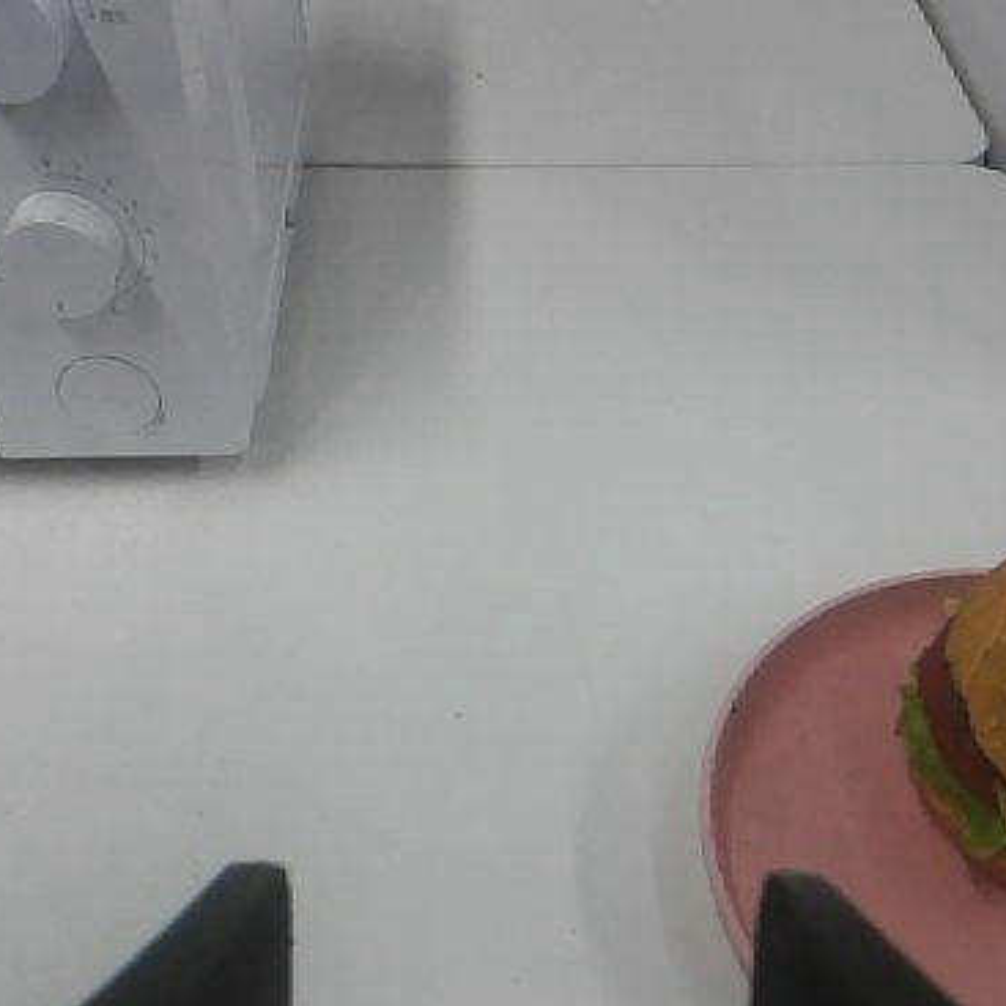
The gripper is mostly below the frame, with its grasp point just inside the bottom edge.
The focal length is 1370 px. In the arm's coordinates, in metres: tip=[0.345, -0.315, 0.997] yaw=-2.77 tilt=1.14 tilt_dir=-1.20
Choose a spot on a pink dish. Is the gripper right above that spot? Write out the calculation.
Pink dish: pixel (831, 796)
Where the gripper would land: below the image
Offset right in the image ≈ 0.100 m
Offset up in the image ≈ 0.186 m
Image right, in the arm's axes = (cos(yaw), sin(yaw)) = (cos(-2.77), sin(-2.77)) = (-0.932, -0.363)
Image up, in the arm's axes = (-sin(yaw), cos(yaw)) = (0.363, -0.932)
Move = offset right · image right + offset up · image up = 0.100 · (-0.932, -0.363) + 0.186 · (0.363, -0.932) = (-0.026, -0.210) m
Target = tip + move = (0.345, -0.315) + (-0.026, -0.210) = (0.319, -0.525) m
Distance to move = √((-0.026)² + (-0.210)²) = 0.212 m
Lined up (within 0.02 m)? 0.212 ≥ 0.02, so no
